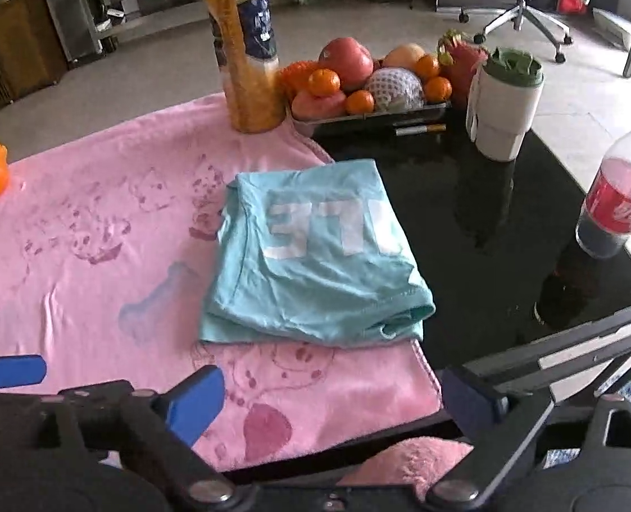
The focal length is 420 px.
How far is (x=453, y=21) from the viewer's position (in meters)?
1.942

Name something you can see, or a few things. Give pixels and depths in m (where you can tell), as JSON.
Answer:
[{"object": "cola bottle", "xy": [618, 187], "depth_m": 0.291}, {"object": "black glass table", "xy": [495, 233]}]

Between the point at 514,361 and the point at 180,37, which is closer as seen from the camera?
the point at 514,361

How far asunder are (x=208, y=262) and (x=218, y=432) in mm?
203

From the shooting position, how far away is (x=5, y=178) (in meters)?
0.633

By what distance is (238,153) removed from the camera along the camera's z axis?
0.608 m

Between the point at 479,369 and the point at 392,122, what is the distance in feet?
1.268

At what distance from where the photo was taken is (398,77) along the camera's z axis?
1.851 feet

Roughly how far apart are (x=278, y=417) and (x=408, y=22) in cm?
218.6

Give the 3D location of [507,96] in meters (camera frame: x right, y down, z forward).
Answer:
(0.243, -0.208, 0.470)

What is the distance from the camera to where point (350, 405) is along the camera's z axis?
0.350m

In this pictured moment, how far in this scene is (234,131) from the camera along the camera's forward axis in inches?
25.53

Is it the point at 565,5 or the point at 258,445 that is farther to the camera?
the point at 565,5

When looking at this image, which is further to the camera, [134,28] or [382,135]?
[134,28]

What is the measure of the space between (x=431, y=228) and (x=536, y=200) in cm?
16.4

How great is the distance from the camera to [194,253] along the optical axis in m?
0.488

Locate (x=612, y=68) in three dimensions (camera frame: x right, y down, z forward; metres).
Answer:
(1.556, -1.022, 1.639)

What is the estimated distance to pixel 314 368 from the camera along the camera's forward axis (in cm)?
38.1
